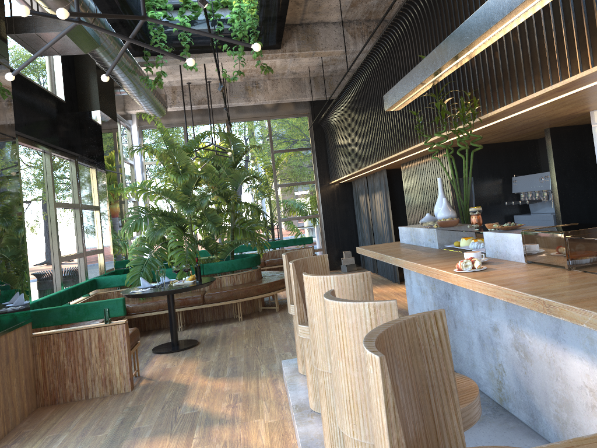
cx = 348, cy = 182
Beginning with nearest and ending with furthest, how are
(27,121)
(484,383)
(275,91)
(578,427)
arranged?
(578,427), (484,383), (27,121), (275,91)

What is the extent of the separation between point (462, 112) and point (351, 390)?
295 centimetres

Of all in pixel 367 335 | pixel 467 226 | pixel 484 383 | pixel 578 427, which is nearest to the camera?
pixel 367 335

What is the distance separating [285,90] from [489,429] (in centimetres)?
964

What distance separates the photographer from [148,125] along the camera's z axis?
38.5ft

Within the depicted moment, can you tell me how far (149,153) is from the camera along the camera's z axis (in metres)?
7.97

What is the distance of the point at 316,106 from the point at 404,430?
37.2 ft

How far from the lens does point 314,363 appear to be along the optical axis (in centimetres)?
268

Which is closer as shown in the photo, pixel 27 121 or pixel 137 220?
pixel 27 121

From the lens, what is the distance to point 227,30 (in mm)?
7732

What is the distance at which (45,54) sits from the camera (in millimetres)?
5279

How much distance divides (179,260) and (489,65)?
17.0 ft

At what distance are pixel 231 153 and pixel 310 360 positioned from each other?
19.0ft

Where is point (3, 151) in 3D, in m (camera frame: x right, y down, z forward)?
(-2.94, -0.26, 4.42)

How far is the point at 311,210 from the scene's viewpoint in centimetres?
1240

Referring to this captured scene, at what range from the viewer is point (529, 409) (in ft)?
9.19

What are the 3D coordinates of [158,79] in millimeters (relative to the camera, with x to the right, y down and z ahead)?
(-2598, -1417, 7087)

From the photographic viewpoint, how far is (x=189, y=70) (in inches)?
400

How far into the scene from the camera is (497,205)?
6.45 metres

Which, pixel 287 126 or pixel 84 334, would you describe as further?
pixel 287 126

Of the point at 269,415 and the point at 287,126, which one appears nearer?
the point at 269,415

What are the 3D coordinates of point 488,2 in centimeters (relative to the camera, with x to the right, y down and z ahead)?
(75, -97, 278)

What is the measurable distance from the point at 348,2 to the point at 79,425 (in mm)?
6203
